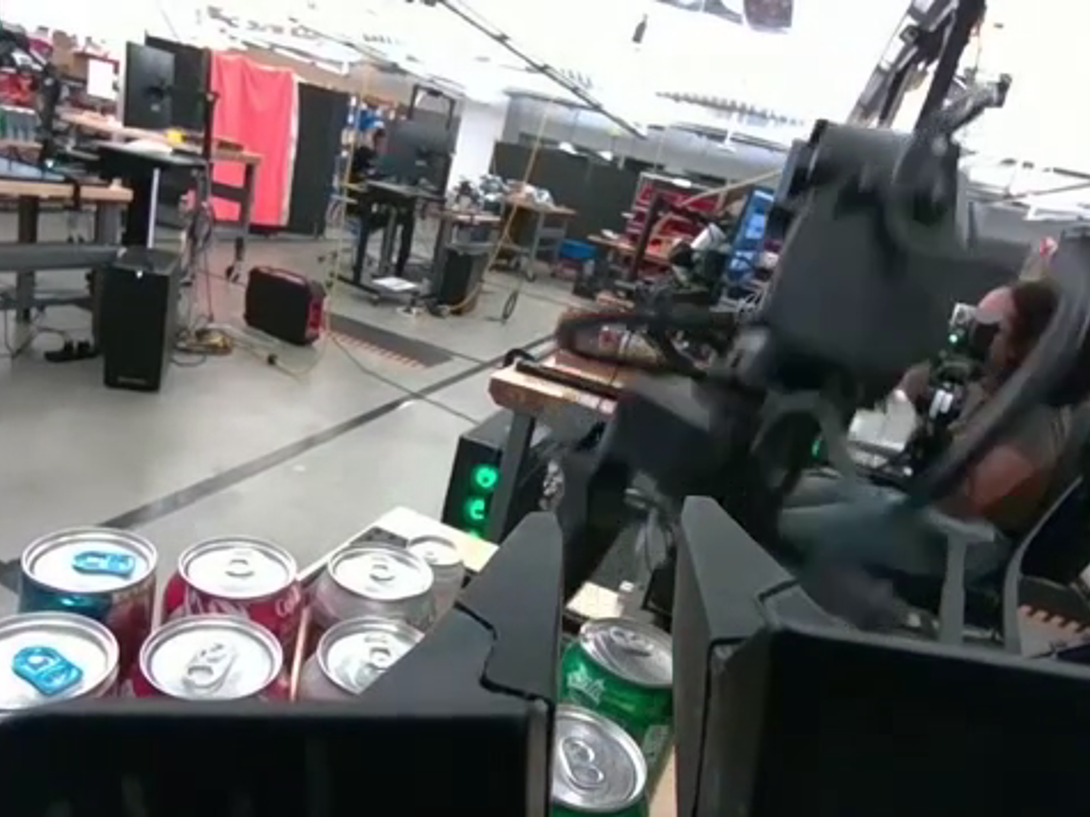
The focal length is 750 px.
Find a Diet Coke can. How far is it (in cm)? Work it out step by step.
Position in the image: (237, 570)
Endpoints: (178, 570), (301, 599)
Apparent size = √((301 − 178)² + (599 − 570)²) = 126 px
True size ≈ 5.8 cm
Distance from the camera = focal length × true size ÷ apparent size = 750 × 5.8 ÷ 126 = 34.5 cm
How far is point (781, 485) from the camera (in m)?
0.31
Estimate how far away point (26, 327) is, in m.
3.61
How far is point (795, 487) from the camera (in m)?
0.32
